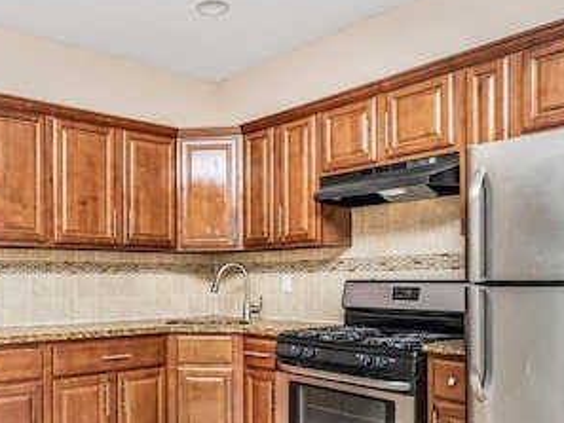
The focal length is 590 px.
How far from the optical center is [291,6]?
3519mm

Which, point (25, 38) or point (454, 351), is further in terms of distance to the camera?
point (25, 38)

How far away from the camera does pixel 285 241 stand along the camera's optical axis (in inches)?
146

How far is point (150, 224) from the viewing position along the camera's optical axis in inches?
147

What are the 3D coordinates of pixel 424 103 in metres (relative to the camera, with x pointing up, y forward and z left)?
(0.50, 3.13, -0.65)

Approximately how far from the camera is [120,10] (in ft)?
11.0

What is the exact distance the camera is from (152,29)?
3.63 m

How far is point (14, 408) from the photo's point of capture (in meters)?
2.63

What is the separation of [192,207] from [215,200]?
0.53 feet

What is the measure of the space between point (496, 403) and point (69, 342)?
1.98 m

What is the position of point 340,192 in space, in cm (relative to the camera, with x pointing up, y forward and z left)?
(9, 332, -29)

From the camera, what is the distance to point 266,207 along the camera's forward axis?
12.5 feet

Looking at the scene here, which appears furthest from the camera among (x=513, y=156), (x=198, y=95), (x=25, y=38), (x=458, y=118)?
(x=198, y=95)

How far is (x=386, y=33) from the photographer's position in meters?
3.69

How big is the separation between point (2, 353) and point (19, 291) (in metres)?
0.76

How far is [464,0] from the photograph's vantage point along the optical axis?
11.1 feet

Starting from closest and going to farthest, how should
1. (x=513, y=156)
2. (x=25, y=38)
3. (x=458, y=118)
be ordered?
(x=513, y=156) → (x=458, y=118) → (x=25, y=38)

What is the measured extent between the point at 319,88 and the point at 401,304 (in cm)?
153

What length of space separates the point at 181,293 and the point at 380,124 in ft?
6.09

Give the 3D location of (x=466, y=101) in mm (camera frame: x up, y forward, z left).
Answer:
(476, 2959, -789)

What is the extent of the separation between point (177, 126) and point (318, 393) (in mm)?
2310

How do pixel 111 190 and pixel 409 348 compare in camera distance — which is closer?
pixel 409 348

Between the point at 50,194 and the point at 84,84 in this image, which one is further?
the point at 84,84
